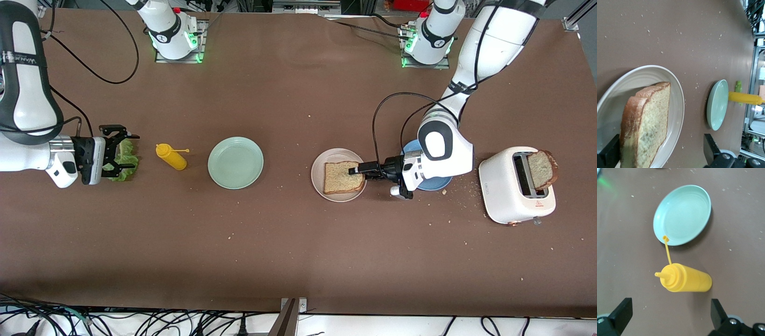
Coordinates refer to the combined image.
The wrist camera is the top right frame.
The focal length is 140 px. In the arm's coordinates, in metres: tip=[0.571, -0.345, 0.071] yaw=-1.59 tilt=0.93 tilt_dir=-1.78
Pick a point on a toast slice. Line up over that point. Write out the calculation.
Toast slice: at (645, 129)
Going straight down, the gripper lands at: (651, 131)
Offset right in the picture ≈ -0.015 m
Offset up in the picture ≈ 0.012 m
Picture right, in the arm's axes = (cos(yaw), sin(yaw)) = (cos(-1.59), sin(-1.59)) = (-0.019, -1.000)
Picture up, in the arm's axes = (-sin(yaw), cos(yaw)) = (1.000, -0.019)
Move = offset right * picture right + offset up * picture up = -0.015 * (-0.019, -1.000) + 0.012 * (1.000, -0.019) = (0.012, 0.015) m
Target = tip + move = (0.571, -0.345) + (0.012, 0.015) = (0.583, -0.330) m
Distance to move = sqrt(0.012^2 + 0.015^2) = 0.019 m
Already lined up (within 0.02 m)? 0.019 < 0.02, so yes
